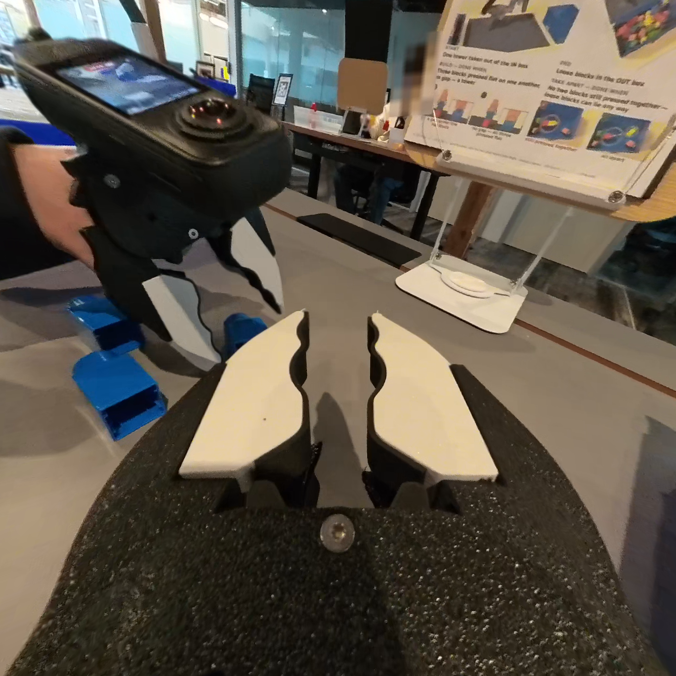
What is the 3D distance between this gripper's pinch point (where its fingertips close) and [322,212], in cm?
59.2

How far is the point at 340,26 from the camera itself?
363.6 cm

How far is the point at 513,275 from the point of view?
101.14 inches

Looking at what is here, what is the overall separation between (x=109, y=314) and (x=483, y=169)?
16.65 inches

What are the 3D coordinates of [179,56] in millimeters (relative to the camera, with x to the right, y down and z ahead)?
(-2684, -4780, 4810)

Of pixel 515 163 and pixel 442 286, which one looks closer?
pixel 515 163

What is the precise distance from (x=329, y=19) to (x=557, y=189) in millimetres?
5193

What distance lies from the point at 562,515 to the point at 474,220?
2.616 meters

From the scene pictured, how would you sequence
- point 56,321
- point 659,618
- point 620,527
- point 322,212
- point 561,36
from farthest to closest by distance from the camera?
point 322,212
point 561,36
point 56,321
point 620,527
point 659,618

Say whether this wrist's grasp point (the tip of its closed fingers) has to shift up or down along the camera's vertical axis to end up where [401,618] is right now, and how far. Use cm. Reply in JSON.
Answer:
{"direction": "down", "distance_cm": 4.9}

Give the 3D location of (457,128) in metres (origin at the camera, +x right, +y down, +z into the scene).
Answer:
(0.154, -0.270, 0.366)

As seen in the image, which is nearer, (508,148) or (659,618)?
(659,618)

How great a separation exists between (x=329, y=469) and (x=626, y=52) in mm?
498

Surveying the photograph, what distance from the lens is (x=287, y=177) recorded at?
110 millimetres

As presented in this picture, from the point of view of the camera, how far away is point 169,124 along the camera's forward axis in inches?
3.49

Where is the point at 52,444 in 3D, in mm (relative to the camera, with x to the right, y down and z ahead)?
(-170, 64, 169)

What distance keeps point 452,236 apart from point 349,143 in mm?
1194

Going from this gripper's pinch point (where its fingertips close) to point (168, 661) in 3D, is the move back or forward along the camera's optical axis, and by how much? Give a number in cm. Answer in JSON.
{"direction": "back", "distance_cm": 10.7}

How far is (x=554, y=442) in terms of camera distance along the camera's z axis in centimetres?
24.0

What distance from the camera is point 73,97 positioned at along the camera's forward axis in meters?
0.094

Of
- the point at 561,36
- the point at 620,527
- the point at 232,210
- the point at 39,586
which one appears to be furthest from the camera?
the point at 561,36

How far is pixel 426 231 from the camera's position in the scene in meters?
3.209

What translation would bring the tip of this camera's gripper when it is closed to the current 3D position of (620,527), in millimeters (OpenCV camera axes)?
(190, 138, 48)

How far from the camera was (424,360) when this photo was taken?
0.095 meters

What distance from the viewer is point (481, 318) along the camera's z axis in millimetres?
382

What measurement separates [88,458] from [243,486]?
168 mm

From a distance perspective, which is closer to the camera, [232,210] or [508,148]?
[232,210]
